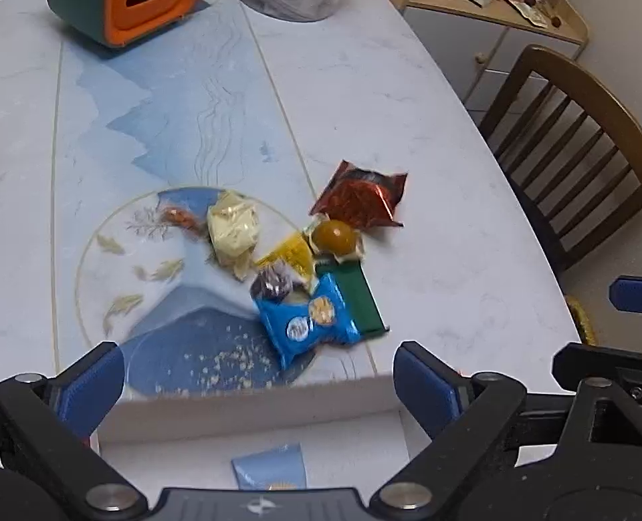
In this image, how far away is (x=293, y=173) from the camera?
0.585 metres

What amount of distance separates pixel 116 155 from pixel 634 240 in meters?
1.171

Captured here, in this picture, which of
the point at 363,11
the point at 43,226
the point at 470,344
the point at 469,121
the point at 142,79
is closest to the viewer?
the point at 43,226

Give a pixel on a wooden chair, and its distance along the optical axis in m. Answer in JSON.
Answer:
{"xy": [580, 145], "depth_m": 1.075}

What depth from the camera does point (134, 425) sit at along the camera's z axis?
1.083 feet

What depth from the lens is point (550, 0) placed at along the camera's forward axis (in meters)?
1.128

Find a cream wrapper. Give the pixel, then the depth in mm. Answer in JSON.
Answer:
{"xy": [232, 228], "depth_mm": 465}

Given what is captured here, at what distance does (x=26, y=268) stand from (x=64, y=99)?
0.244 m

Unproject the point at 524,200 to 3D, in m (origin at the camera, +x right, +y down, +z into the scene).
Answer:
(0.521, -0.144, 1.197)

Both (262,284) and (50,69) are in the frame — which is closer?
(262,284)

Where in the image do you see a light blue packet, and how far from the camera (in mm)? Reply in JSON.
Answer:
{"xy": [270, 467], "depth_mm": 395}

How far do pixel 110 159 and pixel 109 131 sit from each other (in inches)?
1.76

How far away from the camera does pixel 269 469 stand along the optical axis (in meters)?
0.394

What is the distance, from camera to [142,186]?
51.3 centimetres

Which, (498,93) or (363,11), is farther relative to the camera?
(498,93)

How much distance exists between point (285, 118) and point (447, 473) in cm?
60.7

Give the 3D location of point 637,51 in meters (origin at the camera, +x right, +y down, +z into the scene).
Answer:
(0.806, -0.494, 0.982)

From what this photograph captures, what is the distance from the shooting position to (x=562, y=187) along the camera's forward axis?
115.3 centimetres

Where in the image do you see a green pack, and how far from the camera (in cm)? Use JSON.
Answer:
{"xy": [362, 299], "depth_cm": 51.1}

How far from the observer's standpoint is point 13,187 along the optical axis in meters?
0.459

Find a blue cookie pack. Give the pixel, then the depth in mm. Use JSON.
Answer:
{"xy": [307, 319], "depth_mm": 448}

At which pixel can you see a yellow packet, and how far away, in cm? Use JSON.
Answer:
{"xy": [288, 256], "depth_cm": 47.8}

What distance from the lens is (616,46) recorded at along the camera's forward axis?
1039mm
